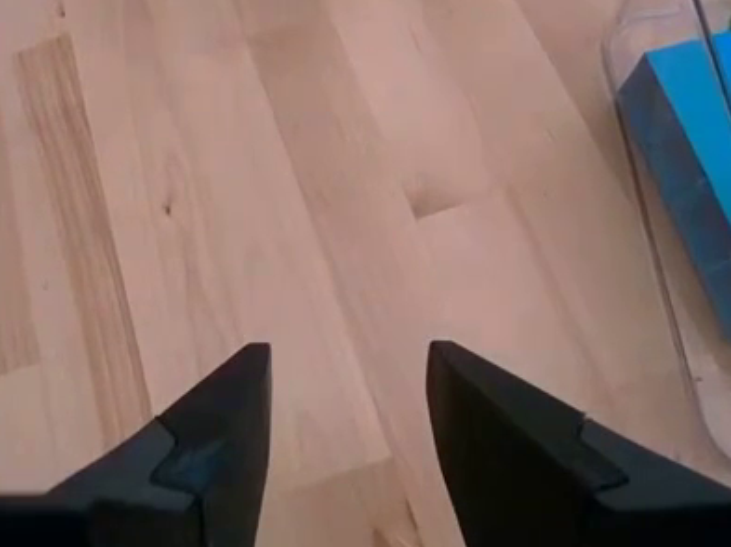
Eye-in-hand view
Input: How far am I from the blue block @ (672, 99), measured at the fingertips? Measure in centimetres. Round it. Answer in JSON.
Output: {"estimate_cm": 22}
